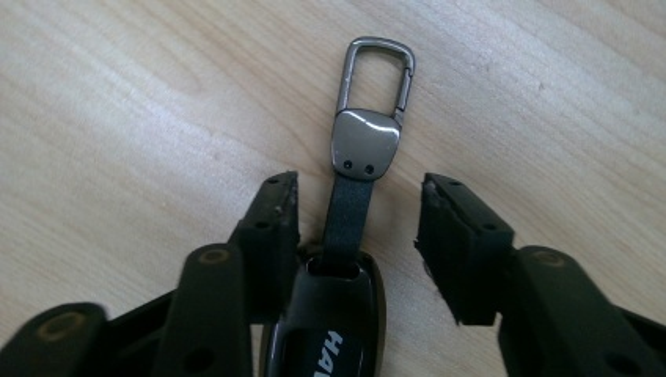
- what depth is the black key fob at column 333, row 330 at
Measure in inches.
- 3.5 in.
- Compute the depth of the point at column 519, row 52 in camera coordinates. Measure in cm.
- 10.6 cm.
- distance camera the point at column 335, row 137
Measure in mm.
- 104 mm.
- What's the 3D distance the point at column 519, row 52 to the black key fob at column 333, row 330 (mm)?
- 100 mm.
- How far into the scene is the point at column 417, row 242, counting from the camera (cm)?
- 11.7 cm.
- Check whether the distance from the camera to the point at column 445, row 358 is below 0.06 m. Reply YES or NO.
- NO.
